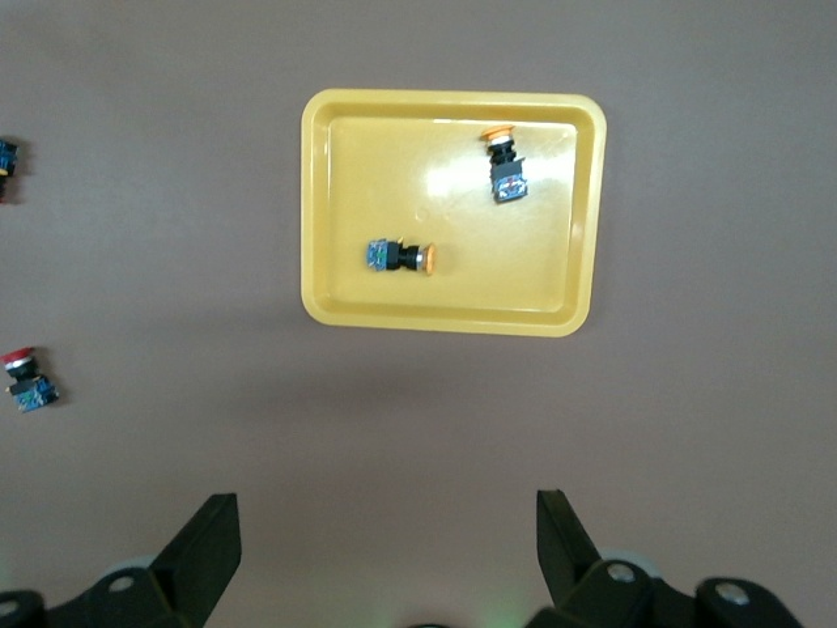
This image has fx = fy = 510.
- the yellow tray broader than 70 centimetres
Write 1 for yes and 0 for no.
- 0
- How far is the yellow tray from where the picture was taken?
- 58.5 centimetres.
